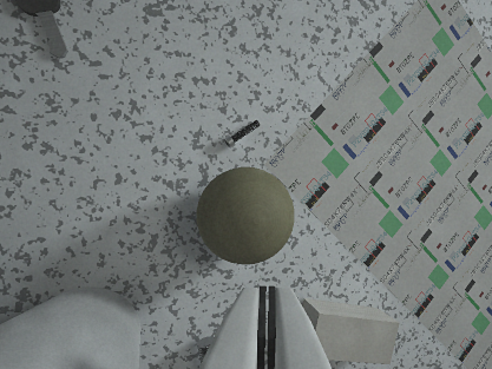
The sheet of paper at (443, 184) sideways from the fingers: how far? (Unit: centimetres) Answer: right 14.4
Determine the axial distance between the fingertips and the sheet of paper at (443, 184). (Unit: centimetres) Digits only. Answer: 15.5
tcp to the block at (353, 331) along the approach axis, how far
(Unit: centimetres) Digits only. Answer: 6.9
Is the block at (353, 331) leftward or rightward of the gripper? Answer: right
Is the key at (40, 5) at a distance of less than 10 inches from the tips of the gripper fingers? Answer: Yes.
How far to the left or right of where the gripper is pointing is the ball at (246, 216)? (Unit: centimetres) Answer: left 1.1
